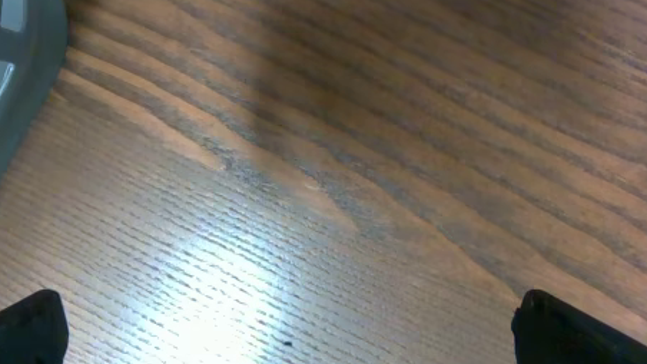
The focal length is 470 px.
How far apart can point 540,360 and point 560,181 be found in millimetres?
119

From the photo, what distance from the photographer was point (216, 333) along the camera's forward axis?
7.94 inches

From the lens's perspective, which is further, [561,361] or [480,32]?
[480,32]

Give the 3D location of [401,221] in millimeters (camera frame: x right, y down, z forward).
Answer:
(31, 16, 195)

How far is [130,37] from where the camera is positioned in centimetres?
18.8

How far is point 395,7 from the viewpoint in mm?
185

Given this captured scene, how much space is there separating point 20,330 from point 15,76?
112 mm

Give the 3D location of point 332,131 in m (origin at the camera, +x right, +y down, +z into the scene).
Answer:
(0.003, -0.021, 0.191)

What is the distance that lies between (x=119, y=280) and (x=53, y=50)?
10.0cm

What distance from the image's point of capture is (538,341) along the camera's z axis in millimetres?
92

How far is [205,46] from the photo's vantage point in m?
0.188

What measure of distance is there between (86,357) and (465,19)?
8.56 inches

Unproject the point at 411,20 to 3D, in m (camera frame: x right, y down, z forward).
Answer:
(0.035, -0.065, 0.186)

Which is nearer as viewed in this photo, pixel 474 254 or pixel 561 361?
pixel 561 361

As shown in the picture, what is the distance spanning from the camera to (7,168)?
0.639 ft

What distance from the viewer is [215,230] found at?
0.645ft

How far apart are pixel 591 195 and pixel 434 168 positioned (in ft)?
0.205

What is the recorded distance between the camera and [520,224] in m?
0.194

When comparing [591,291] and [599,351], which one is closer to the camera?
[599,351]

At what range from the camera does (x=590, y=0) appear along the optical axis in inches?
7.24

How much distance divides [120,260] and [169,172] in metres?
0.045
